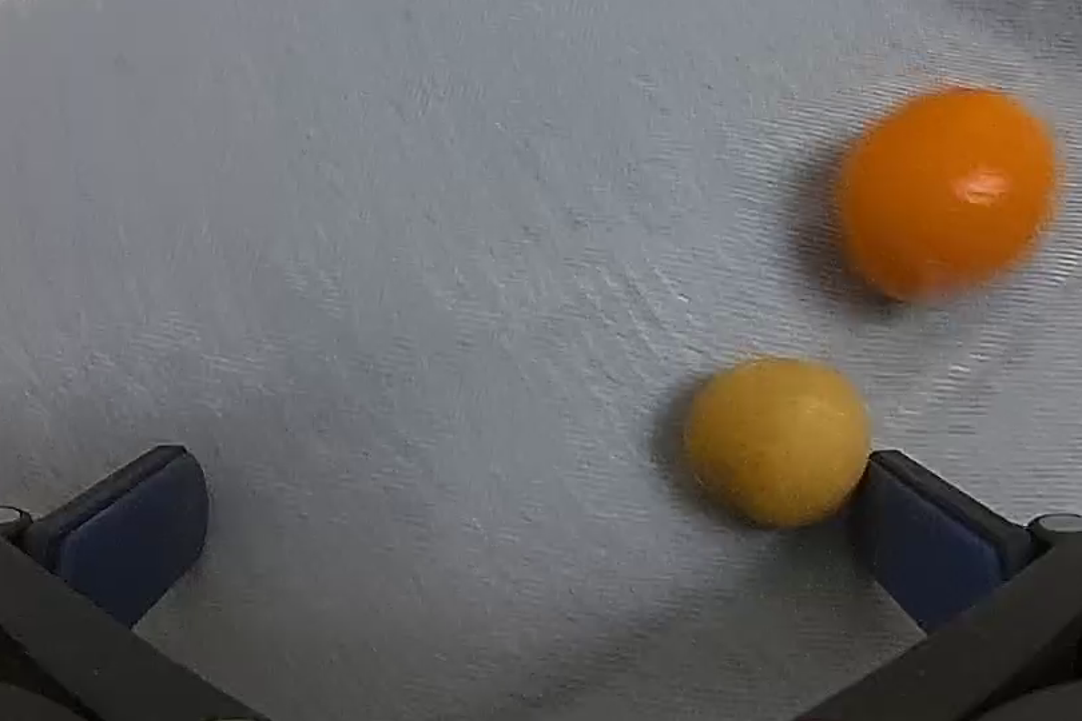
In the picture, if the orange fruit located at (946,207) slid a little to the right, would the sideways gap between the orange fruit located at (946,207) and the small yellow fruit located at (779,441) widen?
yes
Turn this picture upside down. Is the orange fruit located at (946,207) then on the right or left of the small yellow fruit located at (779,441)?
left
